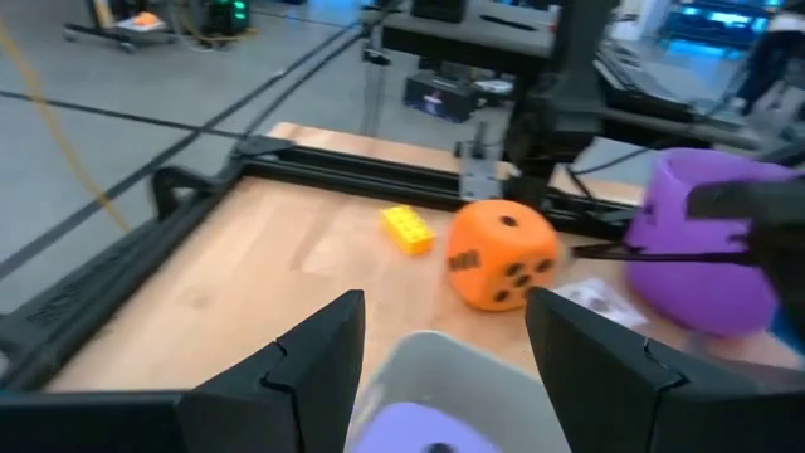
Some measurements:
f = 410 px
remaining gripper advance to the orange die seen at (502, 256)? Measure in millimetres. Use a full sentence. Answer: Depth-wise, along the approach, the orange die seen at (502, 256) lies in front of the fingers by 222 millimetres.
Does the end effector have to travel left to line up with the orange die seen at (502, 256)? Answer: no
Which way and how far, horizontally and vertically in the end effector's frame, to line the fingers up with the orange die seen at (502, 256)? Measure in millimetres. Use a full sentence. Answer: To center the orange die seen at (502, 256) on the tool axis, the gripper moves 71 millimetres right and 83 millimetres down.
